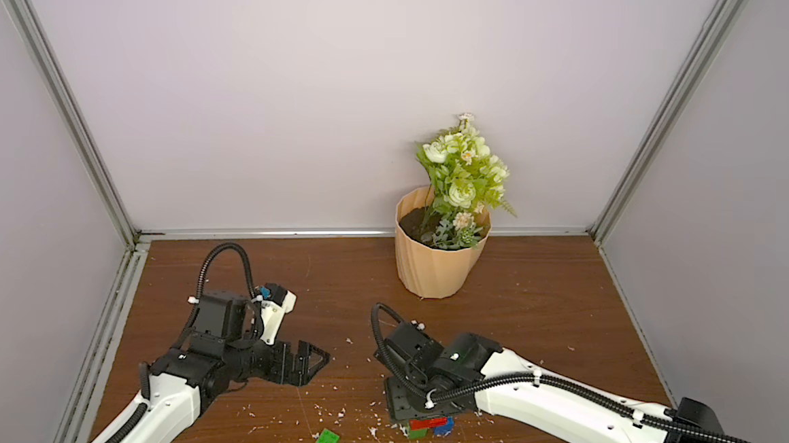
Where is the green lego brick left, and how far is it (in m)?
(328, 440), 0.884 m
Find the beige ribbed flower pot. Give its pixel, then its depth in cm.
(429, 272), 100.9 cm
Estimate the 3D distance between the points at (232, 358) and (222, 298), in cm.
8.8
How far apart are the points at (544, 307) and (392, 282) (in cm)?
34.0
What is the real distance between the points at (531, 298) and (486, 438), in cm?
36.8
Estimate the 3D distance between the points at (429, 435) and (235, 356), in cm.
41.7
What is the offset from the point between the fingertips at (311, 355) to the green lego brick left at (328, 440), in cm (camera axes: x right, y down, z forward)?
2.8, 16.3, 5.8
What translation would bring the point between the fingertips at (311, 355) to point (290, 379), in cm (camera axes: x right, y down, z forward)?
-2.7, 2.2, -9.4
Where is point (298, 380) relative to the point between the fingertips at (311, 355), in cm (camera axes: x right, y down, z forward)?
-1.3, 2.2, -10.1
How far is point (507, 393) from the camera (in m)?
0.525
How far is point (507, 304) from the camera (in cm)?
109.9
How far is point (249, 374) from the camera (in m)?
0.714
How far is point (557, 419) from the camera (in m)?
0.498
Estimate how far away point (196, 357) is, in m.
0.625
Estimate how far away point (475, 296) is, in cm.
111.4
